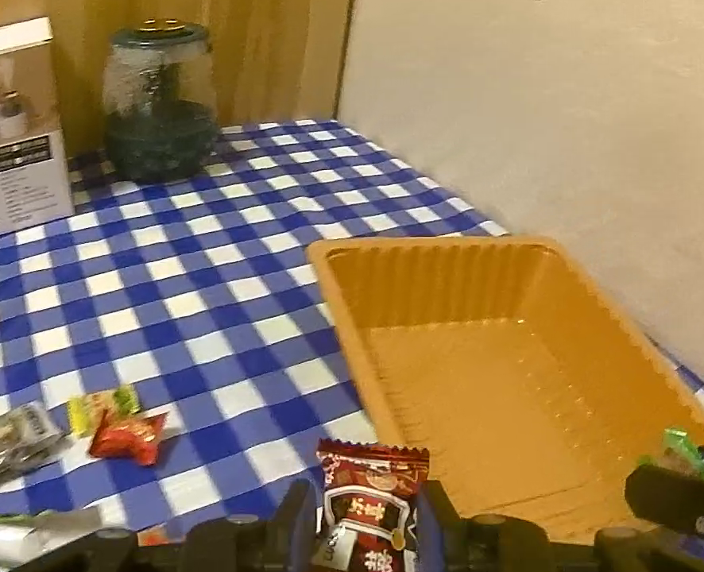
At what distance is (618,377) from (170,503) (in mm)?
306

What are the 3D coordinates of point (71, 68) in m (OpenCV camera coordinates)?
(-0.314, -0.252, 0.586)

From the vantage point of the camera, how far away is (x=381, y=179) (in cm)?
68.2

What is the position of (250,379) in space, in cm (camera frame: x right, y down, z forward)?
(-6.9, 6.2, 39.4)

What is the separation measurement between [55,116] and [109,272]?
16.0cm

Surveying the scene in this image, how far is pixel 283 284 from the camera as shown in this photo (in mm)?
489

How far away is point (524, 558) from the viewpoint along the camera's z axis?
81mm

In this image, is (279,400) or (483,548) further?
(279,400)

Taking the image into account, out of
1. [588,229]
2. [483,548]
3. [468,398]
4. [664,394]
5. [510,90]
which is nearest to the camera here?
[483,548]

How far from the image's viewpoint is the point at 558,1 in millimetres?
492

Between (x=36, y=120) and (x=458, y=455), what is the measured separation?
454mm

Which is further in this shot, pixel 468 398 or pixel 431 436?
pixel 468 398

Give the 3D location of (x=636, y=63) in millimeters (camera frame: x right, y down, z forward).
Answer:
(240, -197, 444)

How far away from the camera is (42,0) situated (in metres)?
0.522

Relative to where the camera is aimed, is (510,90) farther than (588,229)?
Yes

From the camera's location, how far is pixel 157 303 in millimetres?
449

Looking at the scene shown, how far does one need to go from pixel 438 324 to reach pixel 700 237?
0.235 m

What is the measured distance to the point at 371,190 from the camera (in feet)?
2.144

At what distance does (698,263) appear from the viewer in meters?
0.437

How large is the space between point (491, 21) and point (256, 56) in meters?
0.305

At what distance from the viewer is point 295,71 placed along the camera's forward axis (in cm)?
76.1

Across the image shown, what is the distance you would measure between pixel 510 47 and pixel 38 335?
0.508 m

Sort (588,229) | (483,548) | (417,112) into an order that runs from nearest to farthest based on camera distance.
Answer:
(483,548) → (588,229) → (417,112)
